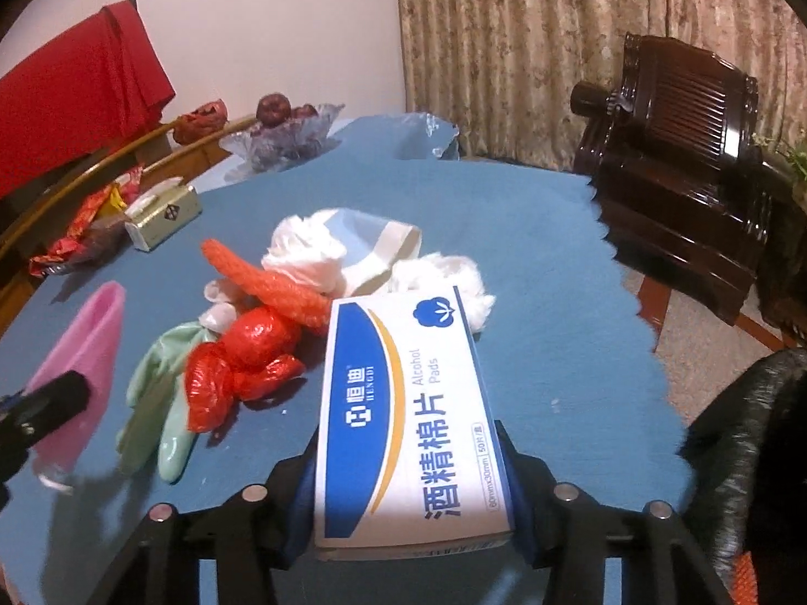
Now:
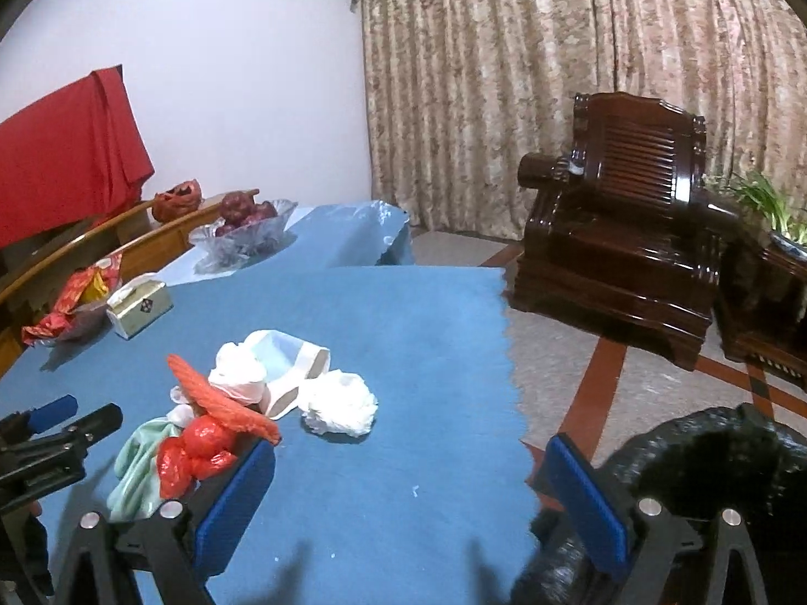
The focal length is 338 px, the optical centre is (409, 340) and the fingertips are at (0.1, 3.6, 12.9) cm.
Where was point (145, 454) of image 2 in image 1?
[167, 373]
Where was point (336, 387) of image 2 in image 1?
[447, 268]
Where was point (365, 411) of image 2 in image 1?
[483, 301]
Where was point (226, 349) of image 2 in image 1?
[288, 223]
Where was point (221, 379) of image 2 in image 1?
[281, 259]
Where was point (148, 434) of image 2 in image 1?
[173, 345]
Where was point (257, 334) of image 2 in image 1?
[324, 212]
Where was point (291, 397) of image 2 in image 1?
[375, 285]
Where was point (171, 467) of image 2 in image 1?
[206, 384]
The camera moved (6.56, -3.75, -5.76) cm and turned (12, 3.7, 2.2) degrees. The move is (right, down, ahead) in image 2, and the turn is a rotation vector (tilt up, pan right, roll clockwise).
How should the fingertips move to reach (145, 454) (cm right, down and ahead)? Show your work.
Match in image 1: (167, 373)
Lens distortion: too large to triangulate
Estimated depth ≈ 21.4 cm
Right of the camera ≈ -23.0 cm
Down from the camera ≈ 9.9 cm
Offset = (right, down, depth) − fingertips = (-23.0, 9.9, 21.4) − (0.1, 3.6, 12.9) = (-23.1, 6.3, 8.5) cm
Between the fingers? no
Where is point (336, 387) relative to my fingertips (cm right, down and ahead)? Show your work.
Match in image 1: (447, 268)
Lens distortion: small
Without the rotation = (447, 268) rotated by (-12, -3.7, -2.2) degrees = (423, 339)
Disparity in x = 423 − 336 = 87 px
Pixels from centre = 423 − 409 = 14 px
Depth = (focal length × move right − pixels from centre × move ahead) ÷ disparity = (338 × 6.56 − 14 × (-5.76)) ÷ 87 = (2217.28 − (-80.64)) ÷ 87 = 2297.92 ÷ 87 = 26.4 cm
Right of the camera = (x − centre x) × depth ÷ focal length = (336 − 409) × 26.4 ÷ 338 = -5.7 cm
Down from the camera = (y − centre y) × depth ÷ focal length = (387 − 340) × 26.4 ÷ 338 = 3.7 cm
Offset = (right, down, depth) − fingertips = (-5.7, 3.7, 26.4) − (0.1, 3.6, 12.9) = (-5.8, 0.1, 13.5) cm
Between the fingers? no
